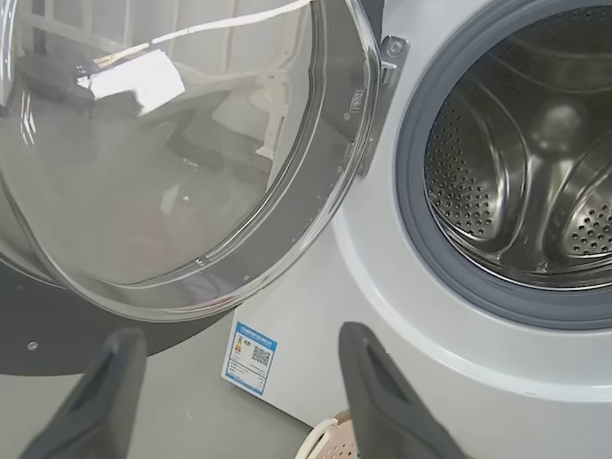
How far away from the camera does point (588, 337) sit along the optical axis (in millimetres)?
530

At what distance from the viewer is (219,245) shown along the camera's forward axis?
42.0cm

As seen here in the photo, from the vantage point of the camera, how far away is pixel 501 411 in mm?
568

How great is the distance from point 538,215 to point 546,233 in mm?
21

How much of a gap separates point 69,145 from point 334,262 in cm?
37.9

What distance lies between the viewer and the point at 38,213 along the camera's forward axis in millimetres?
255

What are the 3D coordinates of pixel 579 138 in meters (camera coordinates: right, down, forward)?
(0.263, -0.086, 0.500)

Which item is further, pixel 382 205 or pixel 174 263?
pixel 382 205

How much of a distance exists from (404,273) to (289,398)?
0.863 ft

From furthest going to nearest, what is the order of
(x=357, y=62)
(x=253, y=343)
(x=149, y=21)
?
(x=253, y=343) > (x=357, y=62) > (x=149, y=21)

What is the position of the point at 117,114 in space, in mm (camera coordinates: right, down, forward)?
(-107, -65, 277)

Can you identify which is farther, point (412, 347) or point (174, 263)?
point (412, 347)

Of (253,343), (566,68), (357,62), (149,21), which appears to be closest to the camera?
(149,21)

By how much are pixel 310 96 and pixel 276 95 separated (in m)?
0.04

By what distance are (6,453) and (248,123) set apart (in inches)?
20.41

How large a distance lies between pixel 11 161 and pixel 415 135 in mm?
401

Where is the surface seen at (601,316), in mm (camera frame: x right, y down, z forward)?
(306, 91, 516)

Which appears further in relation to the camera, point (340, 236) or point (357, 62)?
point (340, 236)

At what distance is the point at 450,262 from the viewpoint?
563mm

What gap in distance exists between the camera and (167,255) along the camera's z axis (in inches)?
15.01

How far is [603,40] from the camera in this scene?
1.514ft

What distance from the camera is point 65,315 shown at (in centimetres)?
33.7

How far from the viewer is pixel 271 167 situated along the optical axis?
16.26 inches
